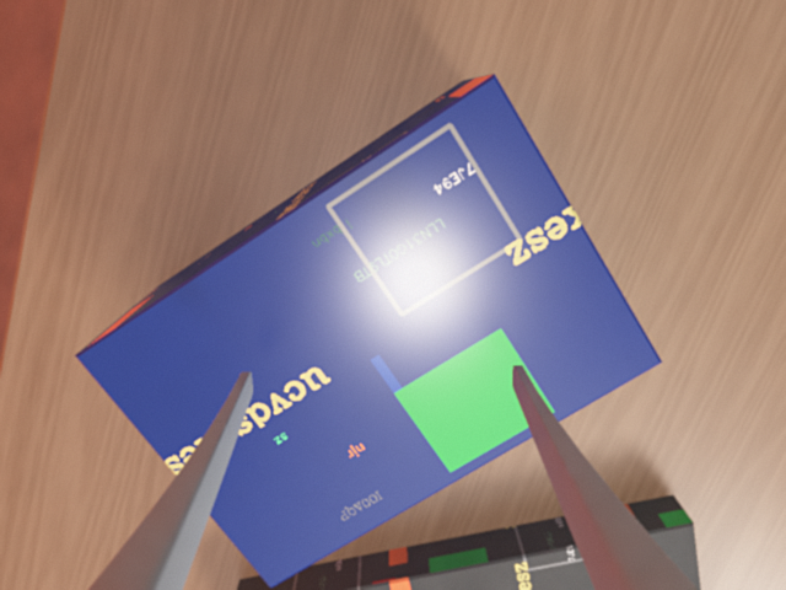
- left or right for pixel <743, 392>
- Right, judging by the image.
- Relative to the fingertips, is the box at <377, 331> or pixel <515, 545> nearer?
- The box at <377, 331>, it's closer.
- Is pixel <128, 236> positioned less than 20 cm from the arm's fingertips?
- yes
